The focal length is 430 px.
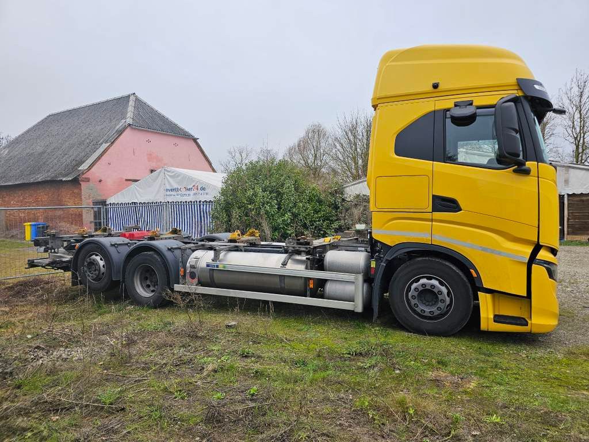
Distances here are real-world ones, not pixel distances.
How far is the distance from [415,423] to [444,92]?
12.7 feet

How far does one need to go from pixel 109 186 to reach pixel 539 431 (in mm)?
26024

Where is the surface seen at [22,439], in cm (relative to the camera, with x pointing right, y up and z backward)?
(-198, -159, -312)

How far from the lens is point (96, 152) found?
2514 centimetres

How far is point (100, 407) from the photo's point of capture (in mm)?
3578

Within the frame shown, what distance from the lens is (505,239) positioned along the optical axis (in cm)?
496

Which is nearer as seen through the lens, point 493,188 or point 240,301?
point 493,188

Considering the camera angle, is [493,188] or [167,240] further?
[167,240]

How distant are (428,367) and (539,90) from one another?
338cm

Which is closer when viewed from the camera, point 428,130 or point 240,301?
point 428,130

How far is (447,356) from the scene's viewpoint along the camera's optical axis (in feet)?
15.5

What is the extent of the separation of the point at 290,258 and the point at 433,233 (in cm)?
224

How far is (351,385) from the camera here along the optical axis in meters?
3.94

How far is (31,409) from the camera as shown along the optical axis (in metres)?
3.54

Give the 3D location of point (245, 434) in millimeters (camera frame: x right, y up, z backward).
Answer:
(-358, -1557, -3119)

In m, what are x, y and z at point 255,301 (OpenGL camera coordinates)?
(-0.72, -1.46, -7.81)

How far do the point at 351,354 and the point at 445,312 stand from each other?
4.63 feet

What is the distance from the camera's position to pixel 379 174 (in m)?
5.58

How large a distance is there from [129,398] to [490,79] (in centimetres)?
515

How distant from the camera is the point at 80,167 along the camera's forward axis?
24.3 metres

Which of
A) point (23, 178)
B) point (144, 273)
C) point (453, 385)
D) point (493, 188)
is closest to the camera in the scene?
point (453, 385)

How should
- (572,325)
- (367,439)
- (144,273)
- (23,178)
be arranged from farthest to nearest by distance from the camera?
(23,178) → (144,273) → (572,325) → (367,439)

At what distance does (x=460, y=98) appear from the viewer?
5.22 metres
